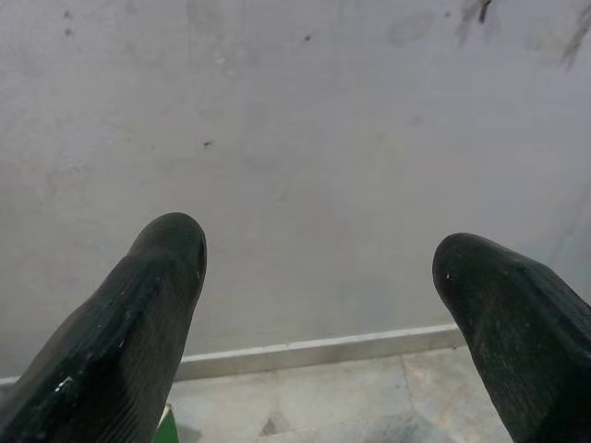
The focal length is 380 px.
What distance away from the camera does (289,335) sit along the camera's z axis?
0.976m

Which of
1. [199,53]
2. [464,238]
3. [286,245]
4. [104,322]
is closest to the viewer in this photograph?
[104,322]

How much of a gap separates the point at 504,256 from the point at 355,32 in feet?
2.093

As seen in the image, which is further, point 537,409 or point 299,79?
point 299,79

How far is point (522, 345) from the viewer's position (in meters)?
0.070

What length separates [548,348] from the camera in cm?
6.3

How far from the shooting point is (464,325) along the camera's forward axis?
0.302 ft

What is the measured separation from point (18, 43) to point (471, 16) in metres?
0.734

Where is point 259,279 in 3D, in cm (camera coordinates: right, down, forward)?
(-8.9, 12.6, 85.8)

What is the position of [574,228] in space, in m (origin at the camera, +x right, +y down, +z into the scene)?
(0.688, 0.010, 0.928)

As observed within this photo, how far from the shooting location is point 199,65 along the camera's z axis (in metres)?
0.618

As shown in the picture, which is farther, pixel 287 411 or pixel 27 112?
pixel 287 411

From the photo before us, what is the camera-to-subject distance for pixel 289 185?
0.755m

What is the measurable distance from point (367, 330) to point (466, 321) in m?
0.974

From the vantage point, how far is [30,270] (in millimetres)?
779

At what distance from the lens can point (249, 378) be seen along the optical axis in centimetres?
98.6

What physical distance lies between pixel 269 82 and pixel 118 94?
254 mm

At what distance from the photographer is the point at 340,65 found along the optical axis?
2.122 ft

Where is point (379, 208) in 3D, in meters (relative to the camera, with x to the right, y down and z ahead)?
(0.175, -0.035, 0.817)

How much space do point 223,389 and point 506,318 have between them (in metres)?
1.004

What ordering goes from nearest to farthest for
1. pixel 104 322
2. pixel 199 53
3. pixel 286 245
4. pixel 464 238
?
pixel 104 322 < pixel 464 238 < pixel 199 53 < pixel 286 245

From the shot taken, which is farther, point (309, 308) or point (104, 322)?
point (309, 308)

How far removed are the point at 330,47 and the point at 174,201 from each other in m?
0.406
